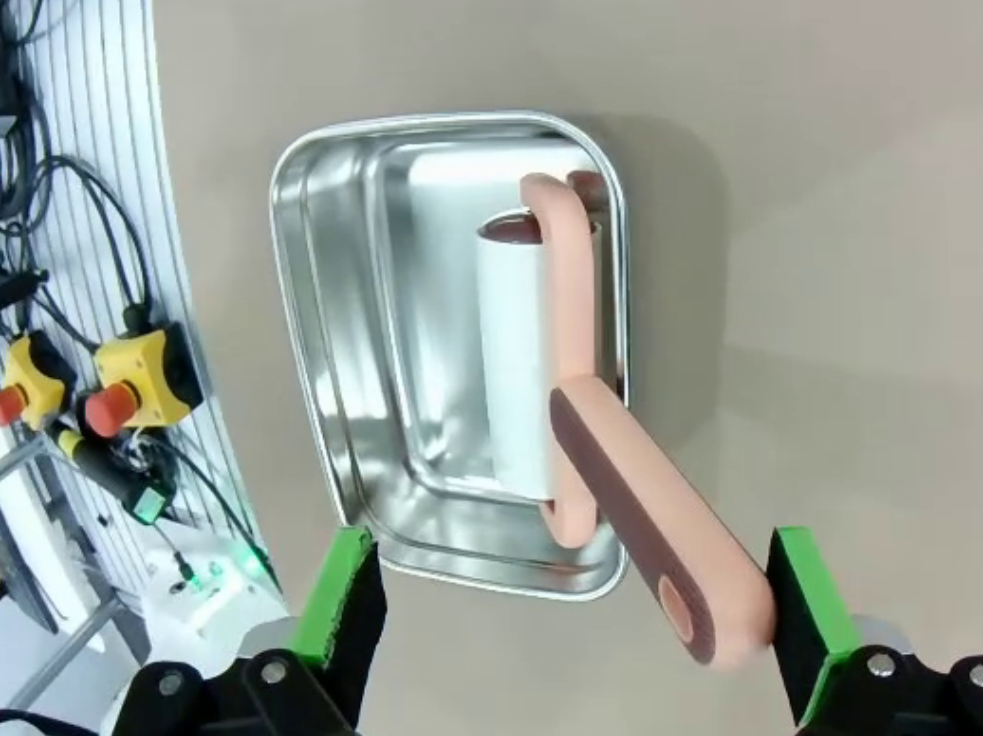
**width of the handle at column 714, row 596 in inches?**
0.8 inches.

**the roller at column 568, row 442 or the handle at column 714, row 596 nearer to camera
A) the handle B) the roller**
A) the handle

